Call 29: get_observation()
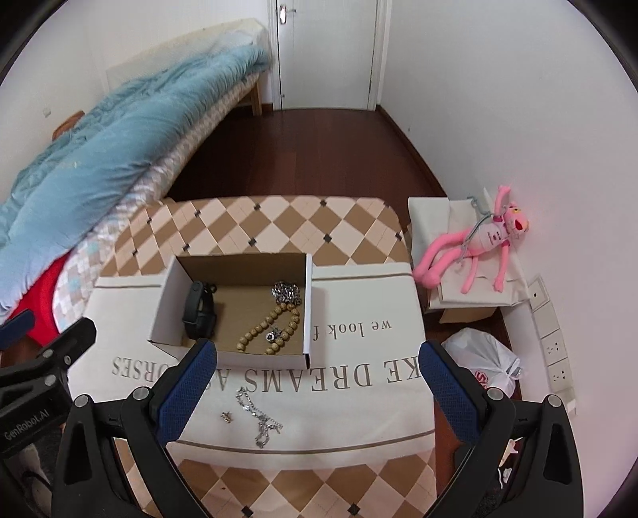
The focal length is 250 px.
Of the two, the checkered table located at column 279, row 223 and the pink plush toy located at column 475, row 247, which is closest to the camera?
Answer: the checkered table
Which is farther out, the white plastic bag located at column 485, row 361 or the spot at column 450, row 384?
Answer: the white plastic bag located at column 485, row 361
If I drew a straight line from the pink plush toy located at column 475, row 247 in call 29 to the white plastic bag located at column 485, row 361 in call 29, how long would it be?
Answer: 0.352 meters
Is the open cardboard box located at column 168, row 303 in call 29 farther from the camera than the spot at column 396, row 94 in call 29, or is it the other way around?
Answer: the spot at column 396, row 94 in call 29
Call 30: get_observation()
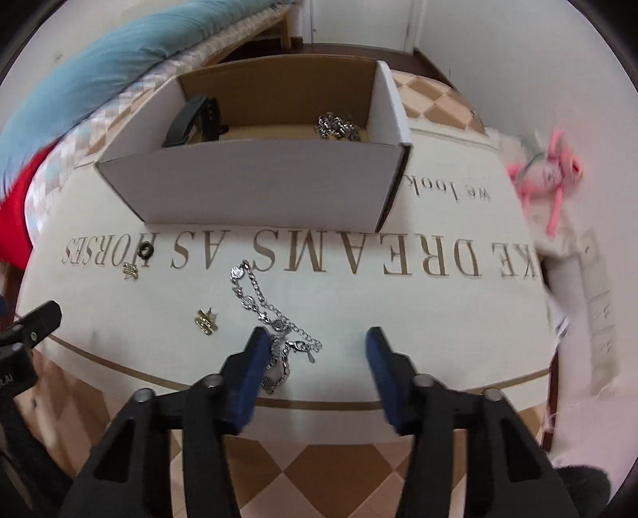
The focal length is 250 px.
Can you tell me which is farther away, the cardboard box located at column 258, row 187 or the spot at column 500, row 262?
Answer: the spot at column 500, row 262
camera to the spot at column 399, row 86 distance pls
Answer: 0.240 meters
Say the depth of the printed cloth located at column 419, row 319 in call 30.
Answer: 0.131 meters
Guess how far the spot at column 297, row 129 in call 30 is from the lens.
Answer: 0.192 meters
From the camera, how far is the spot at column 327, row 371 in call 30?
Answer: 0.120 meters
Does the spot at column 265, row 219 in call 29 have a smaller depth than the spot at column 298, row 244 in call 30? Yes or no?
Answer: no
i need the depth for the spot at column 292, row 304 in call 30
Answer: 0.135 meters
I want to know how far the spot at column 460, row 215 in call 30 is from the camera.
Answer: 0.159 meters
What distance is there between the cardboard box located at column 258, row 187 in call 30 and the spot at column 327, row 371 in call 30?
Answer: 0.102 meters
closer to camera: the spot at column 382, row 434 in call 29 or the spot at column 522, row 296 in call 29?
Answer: the spot at column 382, row 434 in call 29
